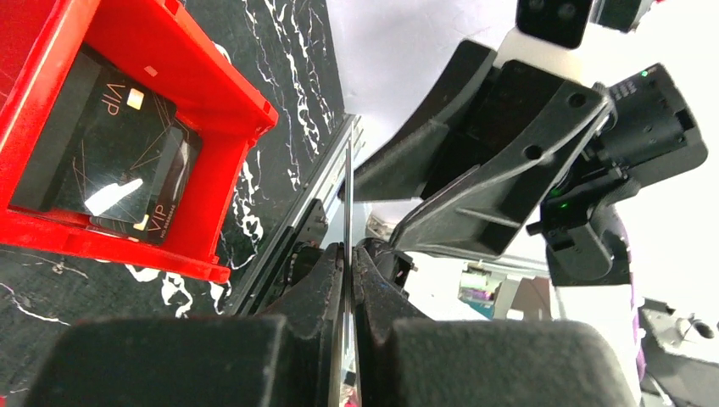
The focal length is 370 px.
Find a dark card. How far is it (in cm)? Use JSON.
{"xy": [128, 114], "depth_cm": 22.3}
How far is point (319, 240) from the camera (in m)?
0.55
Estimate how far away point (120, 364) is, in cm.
3.1
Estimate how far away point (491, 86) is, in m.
0.21
